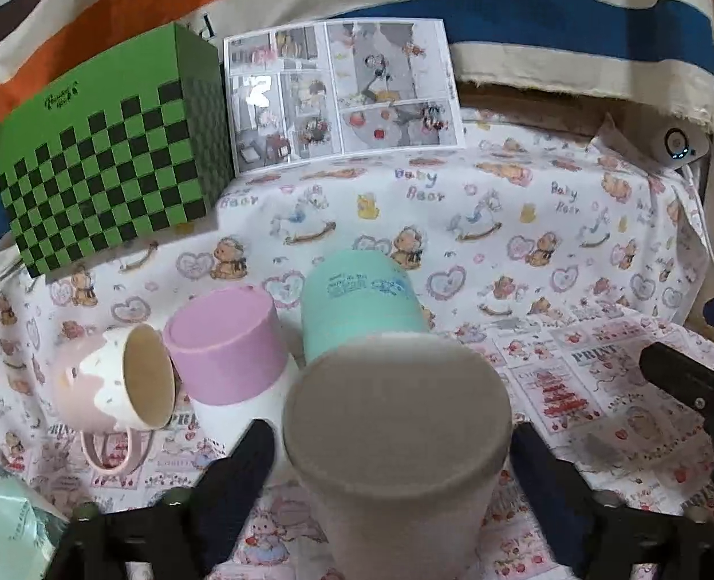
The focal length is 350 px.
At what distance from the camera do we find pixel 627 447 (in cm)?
17.3

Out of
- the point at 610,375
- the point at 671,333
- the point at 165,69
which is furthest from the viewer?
the point at 671,333

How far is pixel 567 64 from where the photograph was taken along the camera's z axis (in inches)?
9.66

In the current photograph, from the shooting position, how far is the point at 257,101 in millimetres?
294

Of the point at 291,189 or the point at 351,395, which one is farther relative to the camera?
the point at 291,189

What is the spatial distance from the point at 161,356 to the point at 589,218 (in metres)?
0.40

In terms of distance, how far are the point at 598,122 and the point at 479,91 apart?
18.7cm

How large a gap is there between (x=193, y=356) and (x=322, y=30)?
32.9cm

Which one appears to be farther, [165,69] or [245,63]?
[245,63]

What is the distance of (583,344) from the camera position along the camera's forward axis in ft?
0.91

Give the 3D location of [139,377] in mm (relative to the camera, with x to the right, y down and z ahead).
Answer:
(-164, 60, 222)

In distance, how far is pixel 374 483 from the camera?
0.08 m

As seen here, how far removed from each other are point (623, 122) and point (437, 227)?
36.5cm

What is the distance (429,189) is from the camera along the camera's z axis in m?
0.25

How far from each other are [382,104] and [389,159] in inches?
3.05

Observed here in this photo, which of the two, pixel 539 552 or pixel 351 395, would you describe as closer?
pixel 351 395

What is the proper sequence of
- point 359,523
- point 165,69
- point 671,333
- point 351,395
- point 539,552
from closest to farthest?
point 359,523 → point 351,395 → point 539,552 → point 165,69 → point 671,333

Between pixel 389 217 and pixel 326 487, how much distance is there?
0.20 m

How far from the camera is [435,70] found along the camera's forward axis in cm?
31.5

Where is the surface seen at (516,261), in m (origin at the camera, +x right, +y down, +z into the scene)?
(0.143, -0.029, 0.296)

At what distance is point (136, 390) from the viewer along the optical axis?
21.3 cm

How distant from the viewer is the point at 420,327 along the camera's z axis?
0.707ft

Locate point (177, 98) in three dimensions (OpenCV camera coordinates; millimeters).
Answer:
(-109, -118, 170)
